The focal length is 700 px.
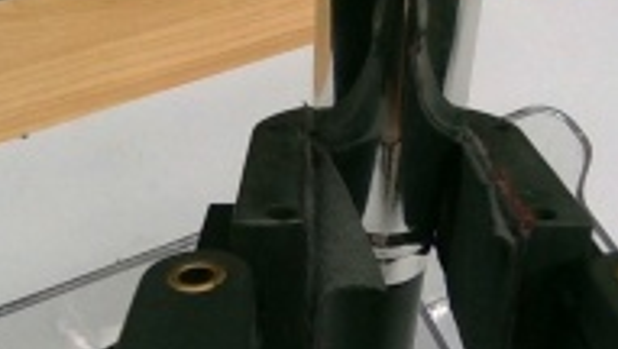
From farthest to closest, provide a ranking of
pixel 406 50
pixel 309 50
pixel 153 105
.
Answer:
pixel 309 50 > pixel 153 105 > pixel 406 50

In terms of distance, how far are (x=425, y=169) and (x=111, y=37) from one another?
25.8 centimetres

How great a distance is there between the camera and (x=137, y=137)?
0.882ft

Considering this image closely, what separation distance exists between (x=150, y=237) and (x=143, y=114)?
0.054m

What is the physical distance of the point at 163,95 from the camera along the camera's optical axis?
280mm

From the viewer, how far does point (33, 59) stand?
0.313 metres

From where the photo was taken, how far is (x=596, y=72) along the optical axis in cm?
29.4

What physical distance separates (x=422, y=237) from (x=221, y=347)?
0.044 metres

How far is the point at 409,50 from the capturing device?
0.086 meters

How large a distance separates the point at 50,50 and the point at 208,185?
0.117 metres

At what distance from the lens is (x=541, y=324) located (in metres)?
0.078

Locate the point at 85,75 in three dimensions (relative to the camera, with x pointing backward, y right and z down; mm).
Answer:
(-309, -99, -44)

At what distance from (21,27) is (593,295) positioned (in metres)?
0.310

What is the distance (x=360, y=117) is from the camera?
3.64 inches

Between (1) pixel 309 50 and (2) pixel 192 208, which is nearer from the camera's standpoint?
(2) pixel 192 208

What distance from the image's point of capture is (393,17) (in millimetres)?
84

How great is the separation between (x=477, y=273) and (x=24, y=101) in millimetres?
261

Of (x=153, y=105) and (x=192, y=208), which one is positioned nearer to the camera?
(x=192, y=208)

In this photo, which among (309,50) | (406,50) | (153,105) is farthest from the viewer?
(309,50)

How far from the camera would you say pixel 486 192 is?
0.085 meters

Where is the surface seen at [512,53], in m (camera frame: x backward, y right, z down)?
(-0.298, 0.087, -0.052)

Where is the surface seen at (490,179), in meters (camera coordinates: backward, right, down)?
(-0.087, 0.022, 0.001)

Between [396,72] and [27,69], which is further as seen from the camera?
[27,69]
